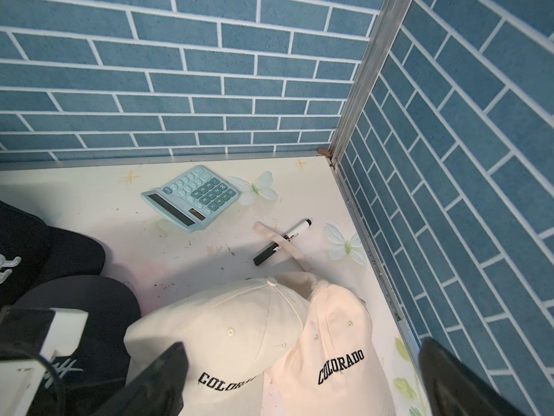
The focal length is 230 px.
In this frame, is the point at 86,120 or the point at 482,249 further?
the point at 86,120

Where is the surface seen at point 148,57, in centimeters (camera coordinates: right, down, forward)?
(-21.8, -24.2, 43.2)

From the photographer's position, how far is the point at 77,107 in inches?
18.63

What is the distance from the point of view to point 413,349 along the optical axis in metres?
0.42

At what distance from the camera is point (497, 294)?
0.30 m

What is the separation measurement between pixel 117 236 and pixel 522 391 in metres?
0.67

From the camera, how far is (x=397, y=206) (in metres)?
0.49

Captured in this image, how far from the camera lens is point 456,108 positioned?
0.35 metres

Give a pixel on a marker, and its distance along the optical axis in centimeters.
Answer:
(299, 227), 51.4 centimeters

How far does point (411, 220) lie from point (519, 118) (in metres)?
0.23

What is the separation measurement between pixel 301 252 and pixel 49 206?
0.48m

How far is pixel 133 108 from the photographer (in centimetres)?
49.5

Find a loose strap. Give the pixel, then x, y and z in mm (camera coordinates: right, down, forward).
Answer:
(294, 254), at (39, 89, 473)

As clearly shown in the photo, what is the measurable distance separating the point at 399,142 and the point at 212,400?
19.87 inches

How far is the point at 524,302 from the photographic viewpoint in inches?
10.67

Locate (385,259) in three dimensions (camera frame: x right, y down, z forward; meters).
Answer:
(0.263, 0.116, 0.534)

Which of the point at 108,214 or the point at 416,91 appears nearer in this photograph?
the point at 416,91

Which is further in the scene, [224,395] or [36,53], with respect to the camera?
[36,53]

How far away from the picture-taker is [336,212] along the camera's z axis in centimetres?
55.7
